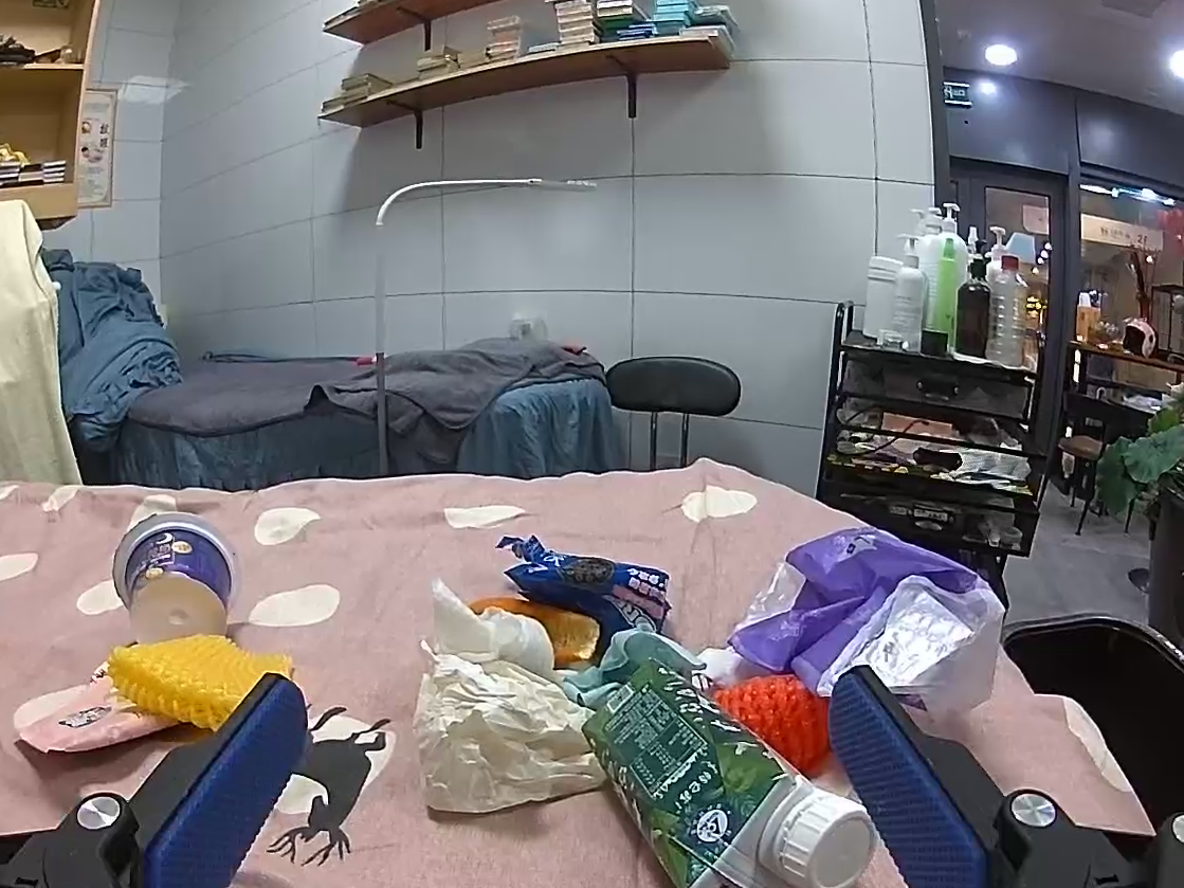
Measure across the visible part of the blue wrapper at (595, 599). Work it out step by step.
Real size ≈ 9.4 cm
Opposite edges: (507, 576), (664, 618)
Size in the image = √((664 - 507)² + (618 - 576)²) = 163 px
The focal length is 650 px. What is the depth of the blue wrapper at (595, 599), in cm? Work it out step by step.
Depth = focal length × real size / size in the image = 650 × 9.4 / 163 = 37.5 cm
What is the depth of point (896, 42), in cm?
108.1
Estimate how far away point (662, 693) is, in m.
0.226
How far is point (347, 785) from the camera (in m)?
0.241
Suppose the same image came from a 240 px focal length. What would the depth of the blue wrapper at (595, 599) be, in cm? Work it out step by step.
Depth = focal length × real size / size in the image = 240 × 9.4 / 163 = 13.8 cm
